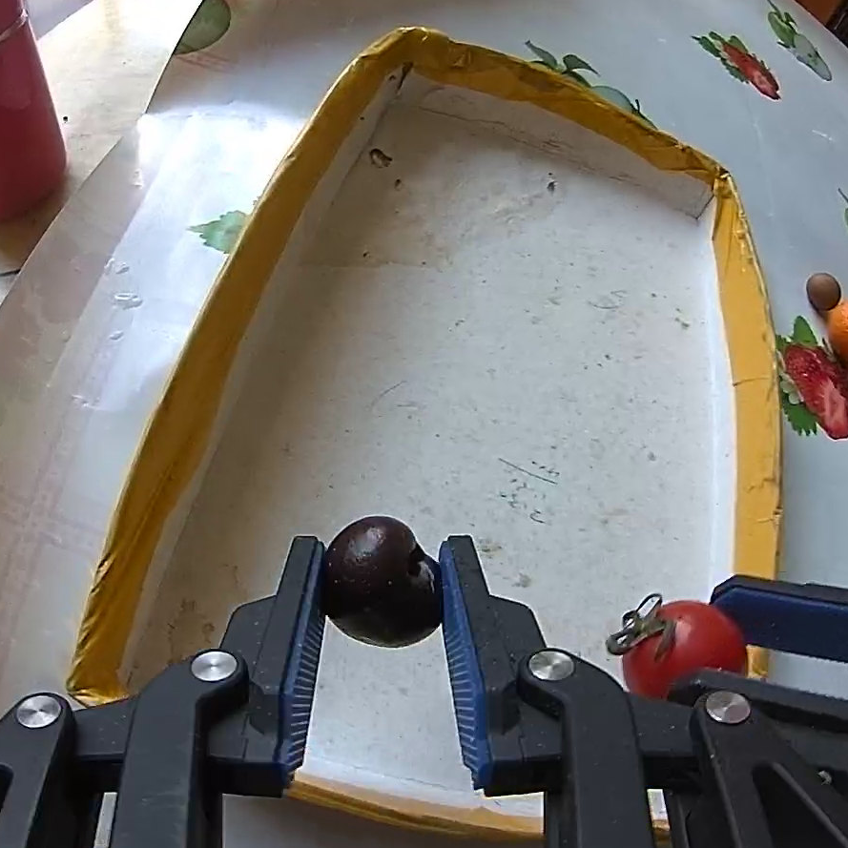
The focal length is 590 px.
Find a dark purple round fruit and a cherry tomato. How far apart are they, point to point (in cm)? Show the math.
Dark purple round fruit: at (380, 589), depth ≈ 11.1 cm
Cherry tomato: at (697, 636), depth ≈ 10.9 cm
Gap in the image plane ≈ 7.2 cm
Depth gap = 11.1 - 10.9 = 0.2 cm
Distance = sqrt(gap in the image plane^2 + depth gap^2) = sqrt(7.2^2 + 0.2^2) = 7.2 cm
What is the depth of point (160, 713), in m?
0.069
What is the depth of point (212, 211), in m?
0.238
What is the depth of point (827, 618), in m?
0.101
